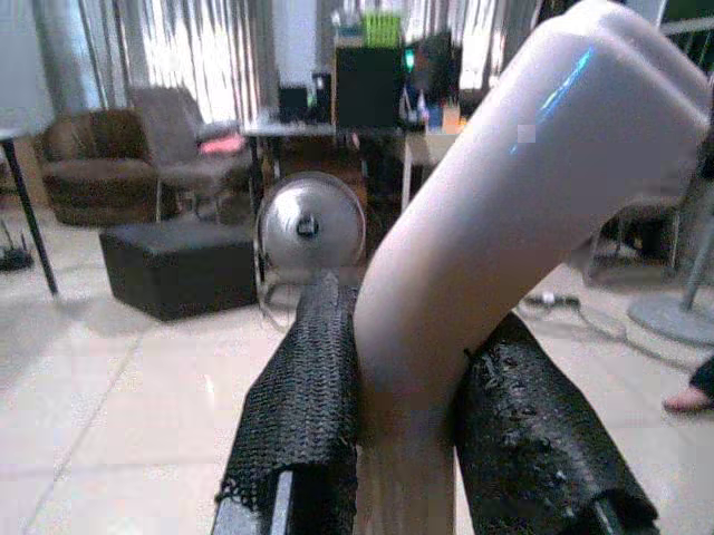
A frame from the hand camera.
The distance between the lens and the point at (465, 148) is 6.6cm.
The distance between the lens and the point at (470, 239) is 6.3cm.
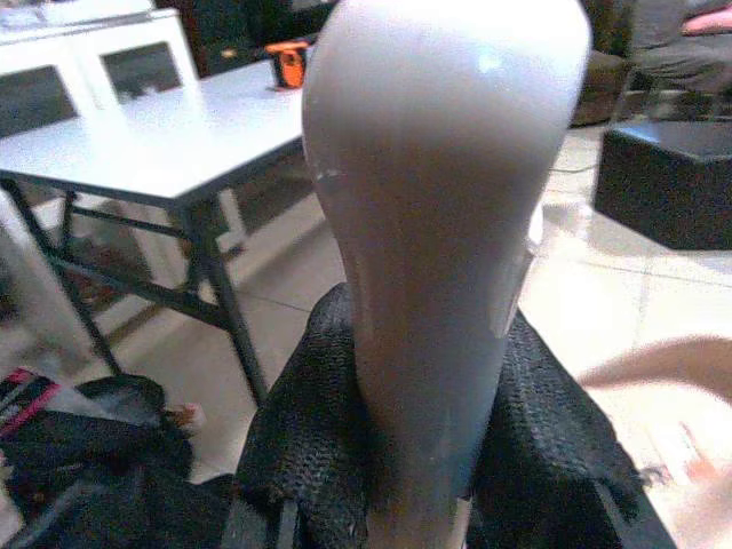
The distance between the lens and the point at (108, 111) is 100.8cm.
The distance between the lens and the point at (81, 37) is 117.8cm.
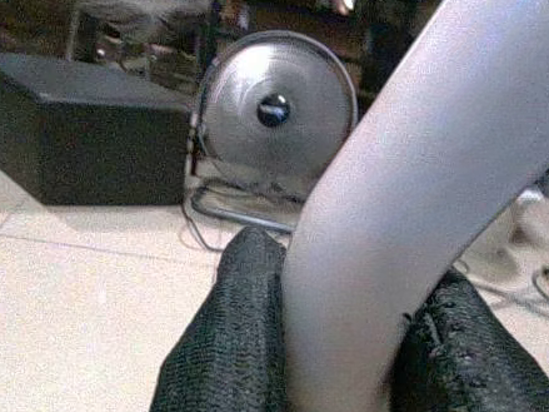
The distance between the lens and the point at (468, 124) is 6.0cm.
The distance between the lens and the point at (430, 58) is 6.3cm.
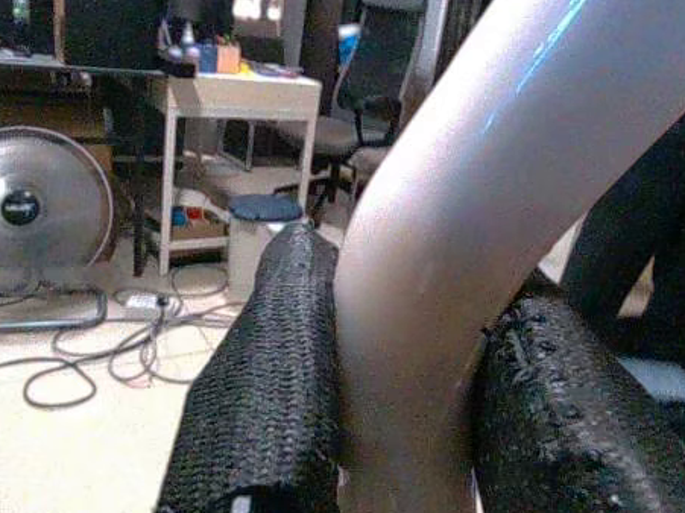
The distance between the lens and the point at (44, 392) is 135.6cm.
The distance between the lens and the point at (527, 302) is 7.1cm.
